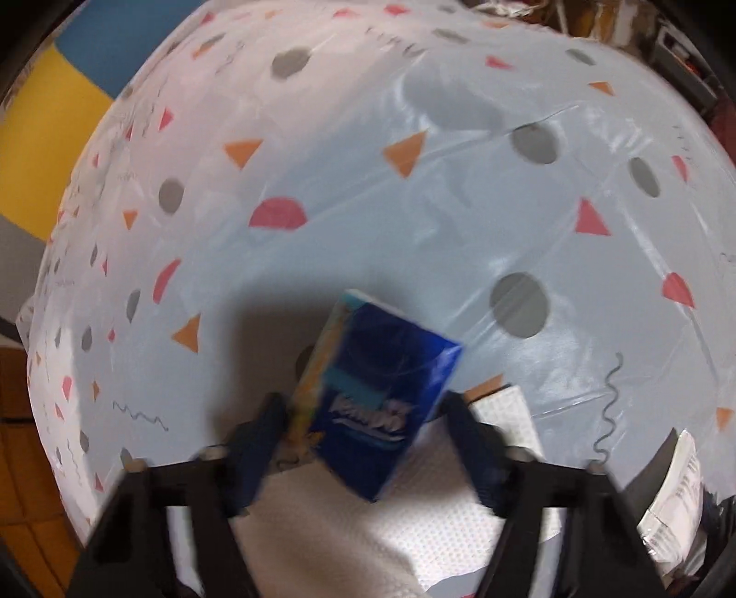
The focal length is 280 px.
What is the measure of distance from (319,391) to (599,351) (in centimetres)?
13.2

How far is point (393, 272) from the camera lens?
0.429ft

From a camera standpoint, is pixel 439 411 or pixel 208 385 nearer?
pixel 439 411

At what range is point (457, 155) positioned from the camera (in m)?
0.128

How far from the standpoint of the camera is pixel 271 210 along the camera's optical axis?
14.9cm

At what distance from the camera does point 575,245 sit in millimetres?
111

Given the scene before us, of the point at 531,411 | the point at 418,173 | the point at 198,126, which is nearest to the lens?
the point at 531,411

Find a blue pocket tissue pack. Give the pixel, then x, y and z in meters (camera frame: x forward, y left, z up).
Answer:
[372, 395], at (0.100, -0.003, -0.027)

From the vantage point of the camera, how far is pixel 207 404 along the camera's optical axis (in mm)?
146

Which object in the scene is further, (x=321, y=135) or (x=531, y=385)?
(x=321, y=135)

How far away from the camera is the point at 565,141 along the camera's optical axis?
0.114 metres

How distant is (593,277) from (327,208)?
0.472ft

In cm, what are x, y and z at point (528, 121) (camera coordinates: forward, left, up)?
(11.9, -9.9, 12.2)

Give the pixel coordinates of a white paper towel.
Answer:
[414, 525]

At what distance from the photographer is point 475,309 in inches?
4.75

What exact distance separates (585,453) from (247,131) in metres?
0.275

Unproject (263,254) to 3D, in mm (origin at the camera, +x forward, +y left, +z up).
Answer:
(148, 57, 38)

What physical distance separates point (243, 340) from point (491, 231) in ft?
0.461

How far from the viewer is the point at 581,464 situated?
9.7 centimetres
